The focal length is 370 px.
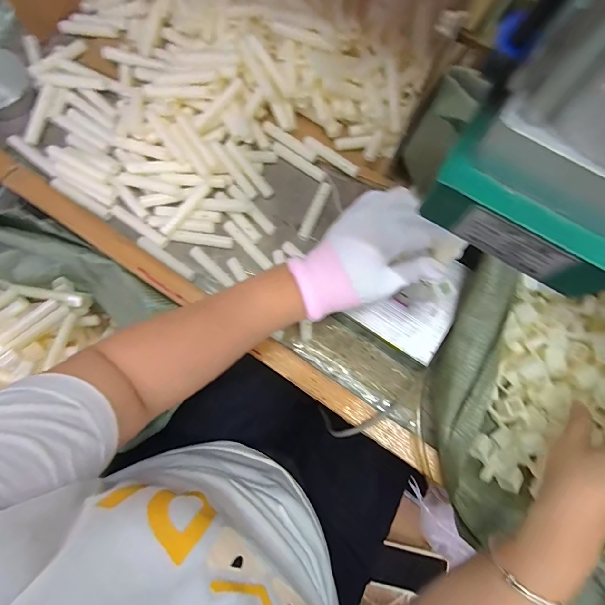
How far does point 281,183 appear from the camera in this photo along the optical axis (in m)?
0.48

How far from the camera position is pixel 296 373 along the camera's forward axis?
410 mm

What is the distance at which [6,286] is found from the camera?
1.696ft

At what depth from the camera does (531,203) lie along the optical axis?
161mm

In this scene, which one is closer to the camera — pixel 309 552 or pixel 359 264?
pixel 359 264

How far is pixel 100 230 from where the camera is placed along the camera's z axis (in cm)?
45.5

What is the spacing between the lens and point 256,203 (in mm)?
477

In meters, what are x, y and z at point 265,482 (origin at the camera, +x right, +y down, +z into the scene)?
(-0.041, 0.195, 0.407)

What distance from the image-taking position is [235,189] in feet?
1.55

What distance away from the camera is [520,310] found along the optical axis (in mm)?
392

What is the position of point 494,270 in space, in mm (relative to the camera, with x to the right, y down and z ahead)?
(187, -31, 365)

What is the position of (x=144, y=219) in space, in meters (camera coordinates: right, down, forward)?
(-0.193, -0.101, 0.458)

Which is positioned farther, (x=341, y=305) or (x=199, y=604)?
(x=341, y=305)

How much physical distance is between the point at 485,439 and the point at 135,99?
579 millimetres

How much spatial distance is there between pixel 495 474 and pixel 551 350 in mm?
143

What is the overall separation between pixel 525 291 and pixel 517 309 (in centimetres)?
2.9

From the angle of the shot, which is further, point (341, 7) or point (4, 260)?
point (4, 260)

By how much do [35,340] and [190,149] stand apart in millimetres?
328

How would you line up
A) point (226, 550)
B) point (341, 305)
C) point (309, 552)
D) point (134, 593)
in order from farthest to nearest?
point (309, 552) → point (341, 305) → point (226, 550) → point (134, 593)

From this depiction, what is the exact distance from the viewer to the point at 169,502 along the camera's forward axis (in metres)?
0.25

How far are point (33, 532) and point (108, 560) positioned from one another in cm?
3.9

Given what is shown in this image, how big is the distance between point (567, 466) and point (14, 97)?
0.74 metres

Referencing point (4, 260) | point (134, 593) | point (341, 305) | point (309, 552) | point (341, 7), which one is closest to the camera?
point (134, 593)
